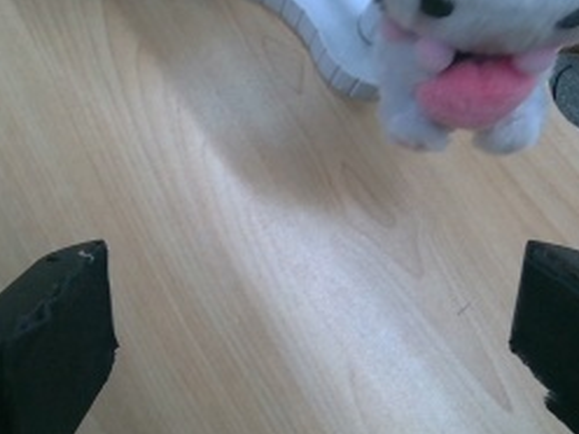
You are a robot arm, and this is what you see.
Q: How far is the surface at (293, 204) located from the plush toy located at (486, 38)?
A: 11.9 cm
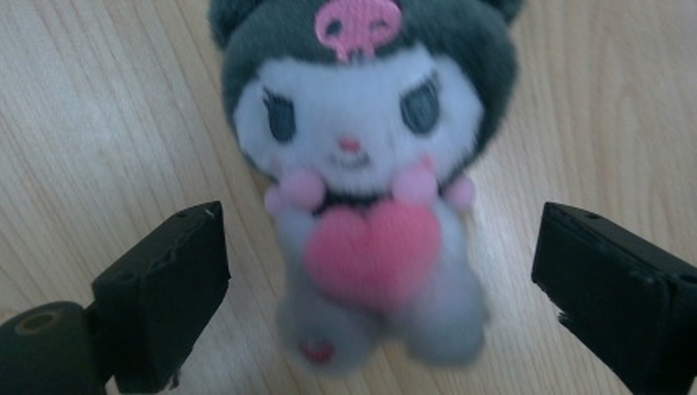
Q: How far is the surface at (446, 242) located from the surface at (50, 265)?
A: 14.0 cm
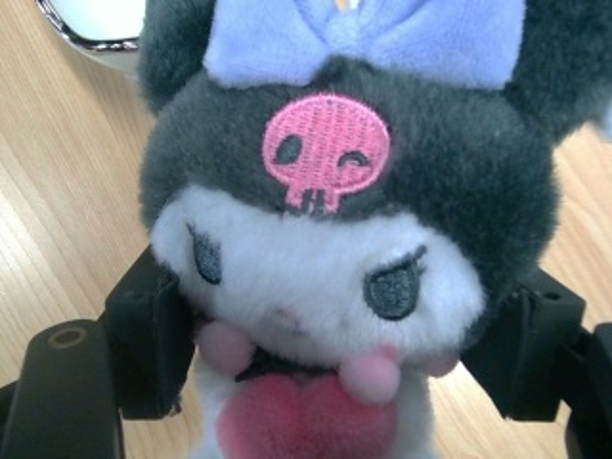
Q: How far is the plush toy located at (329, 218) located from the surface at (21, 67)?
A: 30.7 cm
